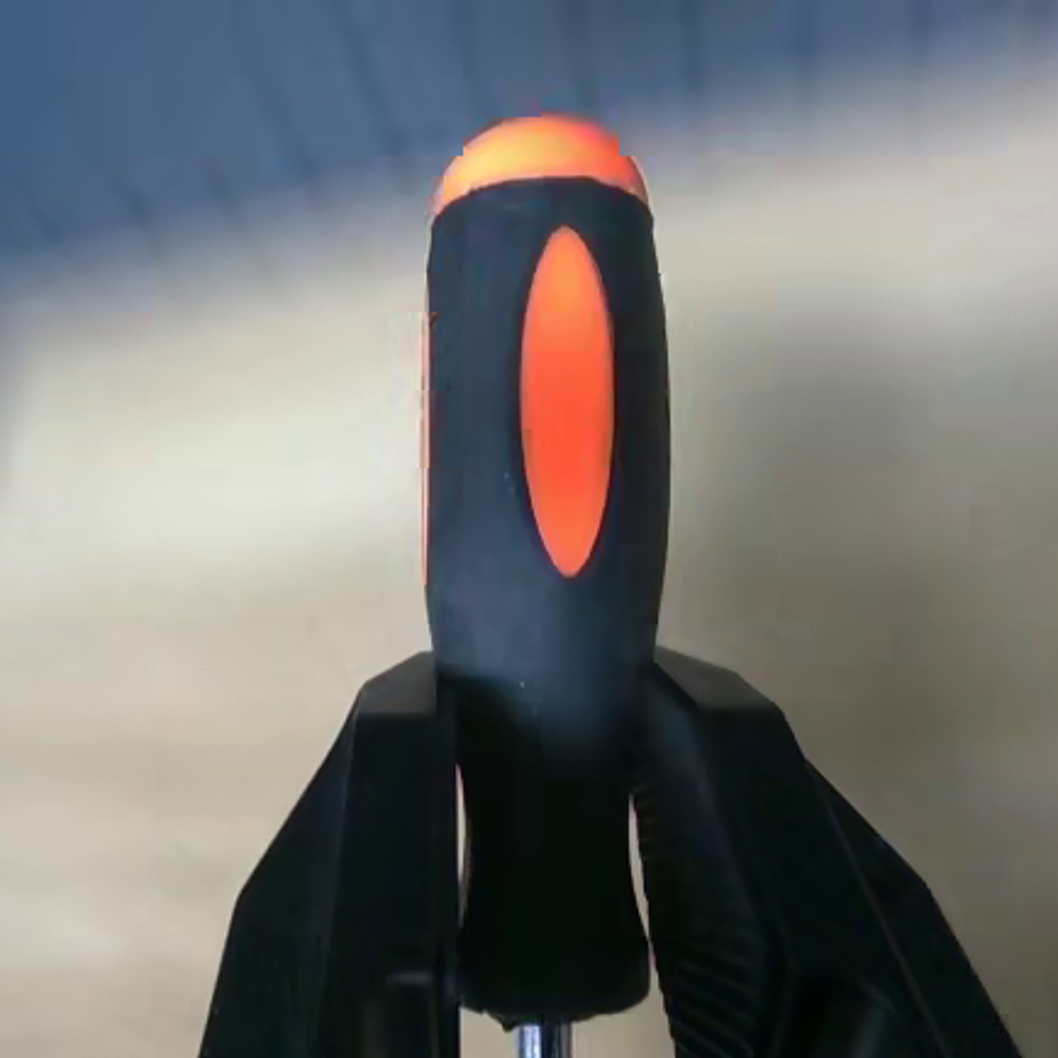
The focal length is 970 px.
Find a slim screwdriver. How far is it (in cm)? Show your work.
Pixel: (549, 466)
Endpoints: (435, 643), (654, 643)
Size in the image = 654 − 435 = 219 px
Physical size ≈ 2.0 cm
Distance = focal length × physical size ÷ size in the image = 970 × 2.0 ÷ 219 = 8.9 cm
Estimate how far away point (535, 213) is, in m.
0.09
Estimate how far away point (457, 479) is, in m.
0.09
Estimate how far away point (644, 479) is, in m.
0.09
